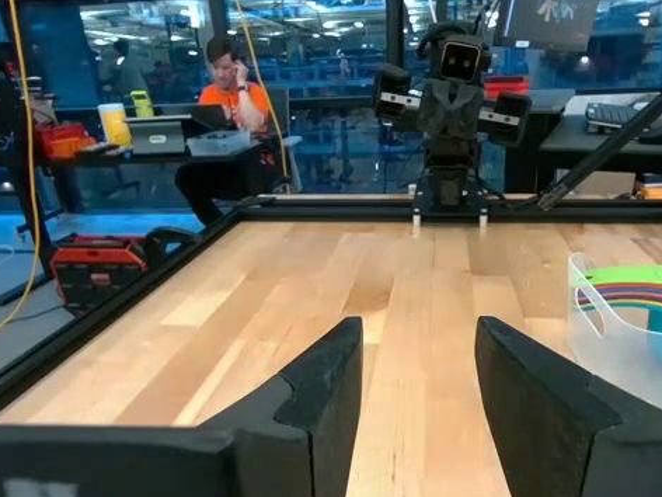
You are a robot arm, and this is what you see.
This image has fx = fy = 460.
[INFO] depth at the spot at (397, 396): 35.3cm.
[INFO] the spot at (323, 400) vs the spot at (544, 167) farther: The spot at (544, 167).
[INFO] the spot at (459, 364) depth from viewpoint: 38.3cm.
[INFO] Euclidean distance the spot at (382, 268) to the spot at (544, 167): 63.8cm.
